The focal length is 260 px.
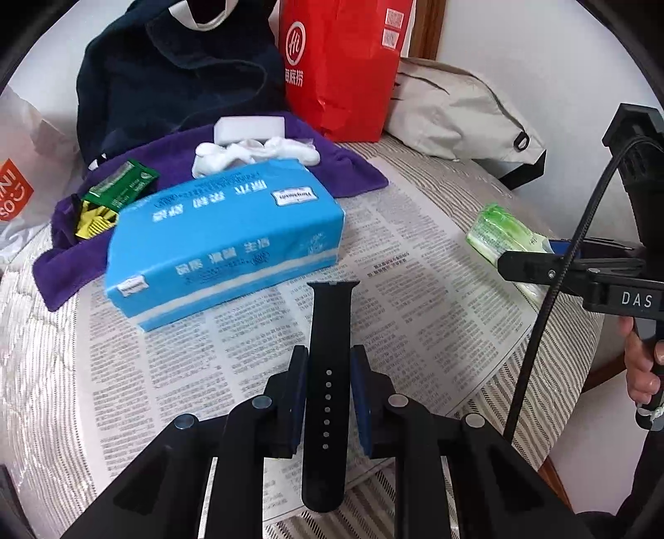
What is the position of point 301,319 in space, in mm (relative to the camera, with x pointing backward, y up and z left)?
(-168, -21, 18)

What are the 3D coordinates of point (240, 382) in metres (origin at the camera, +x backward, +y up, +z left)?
(-0.138, -0.056, 0.052)

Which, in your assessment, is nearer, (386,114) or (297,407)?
(297,407)

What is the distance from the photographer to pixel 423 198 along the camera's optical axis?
26.5 cm

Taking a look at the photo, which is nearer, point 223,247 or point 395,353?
point 223,247

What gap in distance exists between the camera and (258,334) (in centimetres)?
15.9

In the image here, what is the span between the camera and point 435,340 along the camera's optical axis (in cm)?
16.2

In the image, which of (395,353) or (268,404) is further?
(395,353)

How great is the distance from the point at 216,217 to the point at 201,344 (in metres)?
0.082

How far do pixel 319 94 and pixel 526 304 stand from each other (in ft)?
1.159

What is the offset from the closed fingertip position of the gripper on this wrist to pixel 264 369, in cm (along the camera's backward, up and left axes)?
(-1.4, -1.4, 3.8)

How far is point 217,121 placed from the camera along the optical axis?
293 mm

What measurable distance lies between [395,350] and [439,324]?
0.042m

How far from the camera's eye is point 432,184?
295mm

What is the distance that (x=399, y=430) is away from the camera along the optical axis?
0.068m

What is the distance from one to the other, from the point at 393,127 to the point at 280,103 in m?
0.194

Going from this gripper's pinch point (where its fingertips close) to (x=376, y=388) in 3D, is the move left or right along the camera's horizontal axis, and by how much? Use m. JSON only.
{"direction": "right", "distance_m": 0.018}

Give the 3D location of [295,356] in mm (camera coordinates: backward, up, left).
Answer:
(-109, -30, 14)

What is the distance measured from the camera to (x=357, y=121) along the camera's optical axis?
0.315 m

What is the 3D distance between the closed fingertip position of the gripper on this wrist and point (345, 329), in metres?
0.016

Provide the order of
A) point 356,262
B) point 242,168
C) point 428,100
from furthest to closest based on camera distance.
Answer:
1. point 428,100
2. point 356,262
3. point 242,168

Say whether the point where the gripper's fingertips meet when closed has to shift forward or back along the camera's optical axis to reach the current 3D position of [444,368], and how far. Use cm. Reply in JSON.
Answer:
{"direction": "forward", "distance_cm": 1.9}

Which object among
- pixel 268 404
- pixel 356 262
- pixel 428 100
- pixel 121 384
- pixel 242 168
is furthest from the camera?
pixel 428 100

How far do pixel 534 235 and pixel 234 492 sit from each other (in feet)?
0.659

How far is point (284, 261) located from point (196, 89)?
0.396 metres

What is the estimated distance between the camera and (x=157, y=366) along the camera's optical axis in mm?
136

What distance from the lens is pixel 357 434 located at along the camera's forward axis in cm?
12.5
